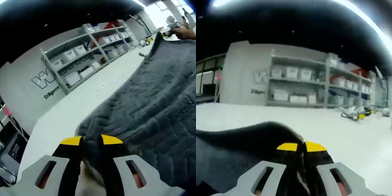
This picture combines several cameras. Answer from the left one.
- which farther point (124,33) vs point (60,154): point (124,33)
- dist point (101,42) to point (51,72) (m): 1.99
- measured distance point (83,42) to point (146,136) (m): 3.31
